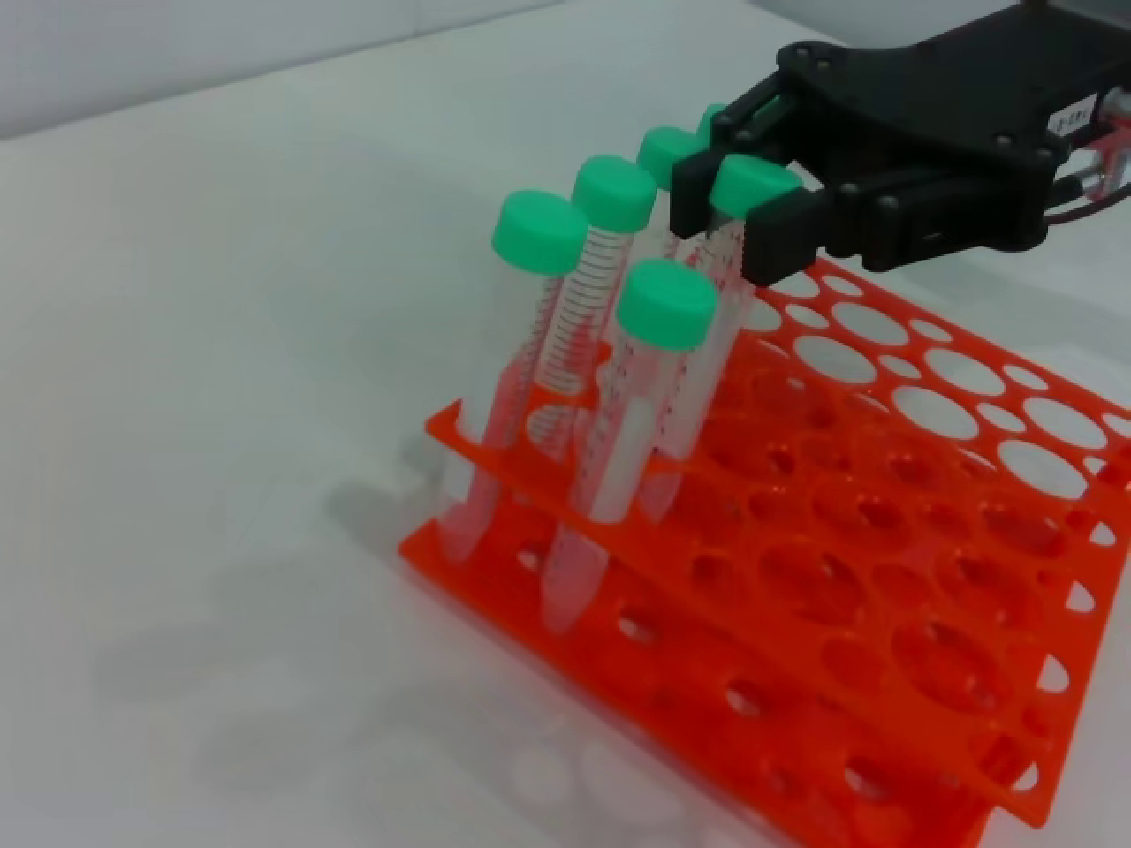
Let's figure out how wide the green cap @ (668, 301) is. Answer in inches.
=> 0.8 inches
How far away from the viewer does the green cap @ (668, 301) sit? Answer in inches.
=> 9.1 inches
